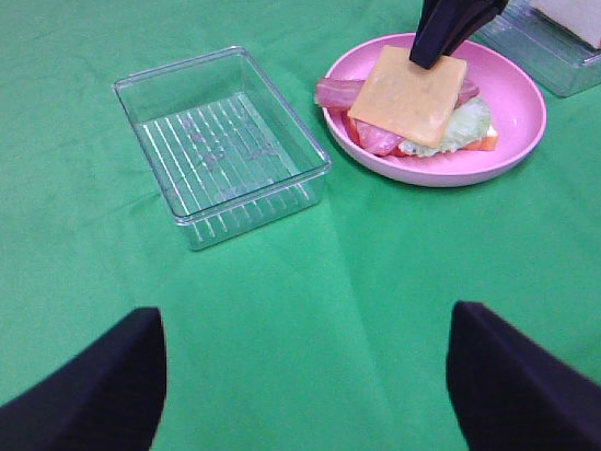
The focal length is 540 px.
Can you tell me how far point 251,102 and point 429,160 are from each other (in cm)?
19.0

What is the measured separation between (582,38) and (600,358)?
398 millimetres

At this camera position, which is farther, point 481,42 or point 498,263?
point 481,42

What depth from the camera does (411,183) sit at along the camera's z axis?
480mm

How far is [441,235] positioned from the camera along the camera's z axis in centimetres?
44.5

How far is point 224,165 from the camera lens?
0.50m

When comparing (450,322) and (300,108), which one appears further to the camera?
(300,108)

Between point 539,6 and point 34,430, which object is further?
point 539,6

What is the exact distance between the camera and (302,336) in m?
0.39

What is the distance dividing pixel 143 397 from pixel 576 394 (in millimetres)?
76

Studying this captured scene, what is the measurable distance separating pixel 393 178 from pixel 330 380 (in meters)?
0.19

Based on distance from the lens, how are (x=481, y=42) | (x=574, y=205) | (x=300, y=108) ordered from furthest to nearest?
(x=481, y=42), (x=300, y=108), (x=574, y=205)

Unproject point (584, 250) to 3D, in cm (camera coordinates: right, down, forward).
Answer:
(22.8, 2.0, 43.7)

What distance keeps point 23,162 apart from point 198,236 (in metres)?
0.20

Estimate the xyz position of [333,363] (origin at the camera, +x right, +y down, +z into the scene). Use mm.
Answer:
(23, 95, 378)

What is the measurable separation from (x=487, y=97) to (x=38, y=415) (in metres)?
0.54

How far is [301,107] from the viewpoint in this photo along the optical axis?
0.55 m

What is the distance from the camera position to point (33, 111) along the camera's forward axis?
546 mm

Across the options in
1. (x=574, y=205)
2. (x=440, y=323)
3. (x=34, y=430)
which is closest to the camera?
(x=34, y=430)

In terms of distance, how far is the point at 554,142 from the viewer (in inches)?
20.21

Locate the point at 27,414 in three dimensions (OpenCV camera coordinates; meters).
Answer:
(-0.038, 0.026, 0.078)

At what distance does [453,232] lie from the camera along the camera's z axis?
0.45 metres

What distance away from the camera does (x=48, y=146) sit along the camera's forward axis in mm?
514
